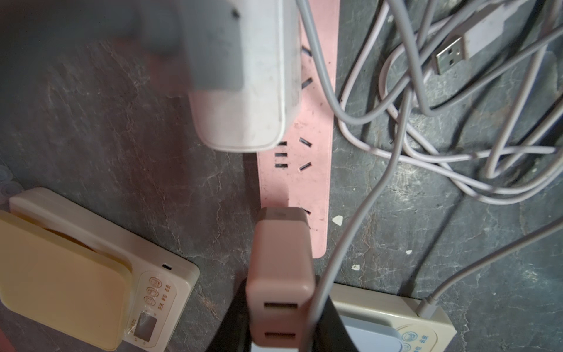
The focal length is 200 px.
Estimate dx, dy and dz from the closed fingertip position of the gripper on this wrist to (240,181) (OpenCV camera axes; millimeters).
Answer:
(-31, -45, 62)

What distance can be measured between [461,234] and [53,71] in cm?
32.5

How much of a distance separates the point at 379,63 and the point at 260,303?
0.133 m

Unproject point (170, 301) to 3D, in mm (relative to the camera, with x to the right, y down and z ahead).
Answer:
(-106, 116, 193)

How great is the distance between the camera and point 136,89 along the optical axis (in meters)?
0.142

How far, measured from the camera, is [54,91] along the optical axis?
0.493ft

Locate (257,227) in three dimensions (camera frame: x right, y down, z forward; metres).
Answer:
(-0.010, 0.023, 0.092)

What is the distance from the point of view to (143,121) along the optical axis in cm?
15.0

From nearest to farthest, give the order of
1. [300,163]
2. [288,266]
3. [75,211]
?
[288,266] < [300,163] < [75,211]

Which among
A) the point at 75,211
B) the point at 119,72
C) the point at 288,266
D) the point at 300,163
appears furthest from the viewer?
the point at 75,211

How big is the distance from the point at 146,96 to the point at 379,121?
0.537ft

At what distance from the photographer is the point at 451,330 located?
6.28 inches

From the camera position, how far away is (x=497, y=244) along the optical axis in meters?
0.149

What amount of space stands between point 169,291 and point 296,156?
0.576 ft

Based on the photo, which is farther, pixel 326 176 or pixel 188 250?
pixel 188 250

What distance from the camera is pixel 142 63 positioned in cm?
13.5

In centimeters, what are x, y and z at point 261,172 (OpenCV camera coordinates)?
(-1.1, -0.1, 12.2)

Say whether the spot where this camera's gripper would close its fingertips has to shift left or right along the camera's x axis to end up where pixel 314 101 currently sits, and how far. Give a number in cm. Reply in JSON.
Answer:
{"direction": "right", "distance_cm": 1.9}

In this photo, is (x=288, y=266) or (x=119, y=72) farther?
(x=119, y=72)

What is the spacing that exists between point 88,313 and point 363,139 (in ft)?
0.951

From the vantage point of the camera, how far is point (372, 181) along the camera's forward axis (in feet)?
0.472

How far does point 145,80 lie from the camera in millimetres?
139

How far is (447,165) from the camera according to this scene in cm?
13.1

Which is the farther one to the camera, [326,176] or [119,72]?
[119,72]

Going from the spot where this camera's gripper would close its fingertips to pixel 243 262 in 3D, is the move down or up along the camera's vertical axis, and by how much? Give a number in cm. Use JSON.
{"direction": "down", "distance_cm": 2.7}

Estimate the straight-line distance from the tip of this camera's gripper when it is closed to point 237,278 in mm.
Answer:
119

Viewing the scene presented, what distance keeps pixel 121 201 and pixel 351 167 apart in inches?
7.93
